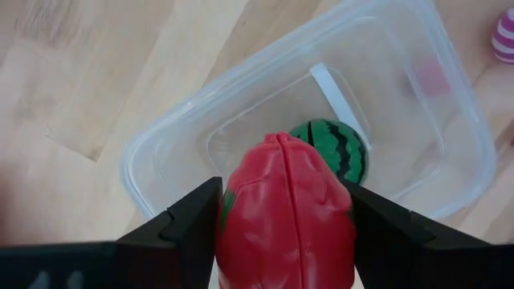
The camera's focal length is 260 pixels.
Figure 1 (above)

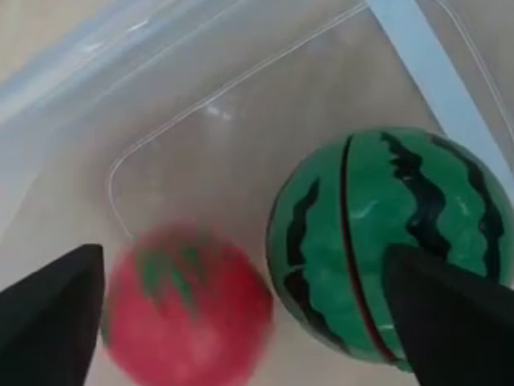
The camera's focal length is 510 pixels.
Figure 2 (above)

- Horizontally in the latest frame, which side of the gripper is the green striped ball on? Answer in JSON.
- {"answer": "right"}
